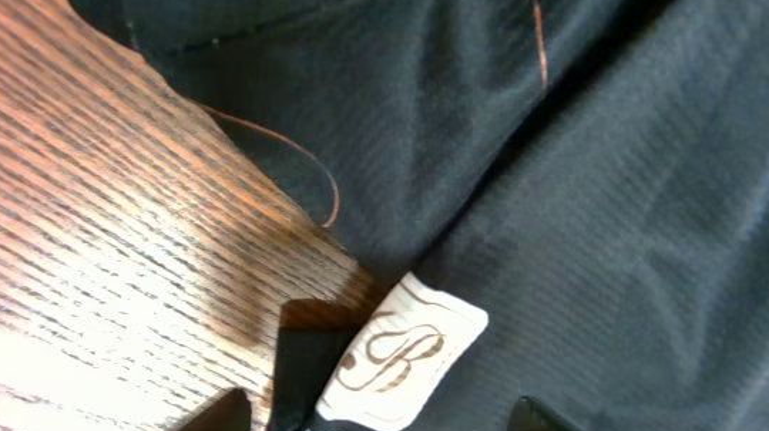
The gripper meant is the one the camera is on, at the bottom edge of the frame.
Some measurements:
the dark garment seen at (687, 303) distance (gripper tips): 8.5 cm
